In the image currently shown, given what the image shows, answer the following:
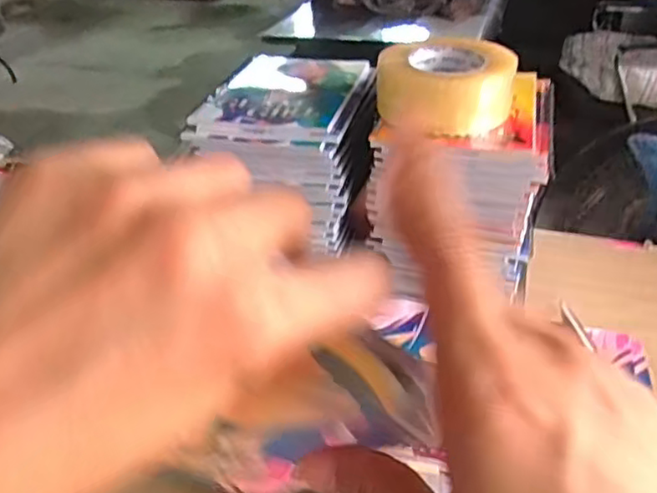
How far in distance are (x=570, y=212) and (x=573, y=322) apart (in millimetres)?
819

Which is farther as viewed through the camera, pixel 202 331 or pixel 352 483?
pixel 352 483

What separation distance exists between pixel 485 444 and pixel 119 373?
8.2 cm

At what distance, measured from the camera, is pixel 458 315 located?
15.6 cm

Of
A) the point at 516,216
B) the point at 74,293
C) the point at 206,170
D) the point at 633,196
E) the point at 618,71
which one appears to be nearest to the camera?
the point at 74,293

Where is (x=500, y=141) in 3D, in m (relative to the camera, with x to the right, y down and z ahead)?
(0.160, -0.098, 0.600)

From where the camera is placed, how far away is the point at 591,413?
149 mm

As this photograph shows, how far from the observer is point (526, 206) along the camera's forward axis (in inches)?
23.92

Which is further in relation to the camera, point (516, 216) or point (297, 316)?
point (516, 216)

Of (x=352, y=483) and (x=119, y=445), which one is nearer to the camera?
(x=119, y=445)

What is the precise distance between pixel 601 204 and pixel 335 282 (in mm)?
1173

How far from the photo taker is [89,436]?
0.455ft

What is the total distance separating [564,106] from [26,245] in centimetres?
272.3

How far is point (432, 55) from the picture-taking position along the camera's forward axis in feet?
2.20

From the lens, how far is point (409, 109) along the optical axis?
2.045 feet

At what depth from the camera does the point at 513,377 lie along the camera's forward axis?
148 millimetres

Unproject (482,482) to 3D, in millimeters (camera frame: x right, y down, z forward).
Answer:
(34, 52, 143)

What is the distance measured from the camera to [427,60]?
67.1 cm

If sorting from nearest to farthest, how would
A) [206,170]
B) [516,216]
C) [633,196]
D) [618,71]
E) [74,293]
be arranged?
[74,293]
[206,170]
[516,216]
[633,196]
[618,71]

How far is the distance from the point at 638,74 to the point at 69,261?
255.5cm

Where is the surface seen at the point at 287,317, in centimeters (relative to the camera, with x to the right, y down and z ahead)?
(-0.9, 1.6, 14.6)

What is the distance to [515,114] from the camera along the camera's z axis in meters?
0.64

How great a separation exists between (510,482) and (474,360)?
27 mm
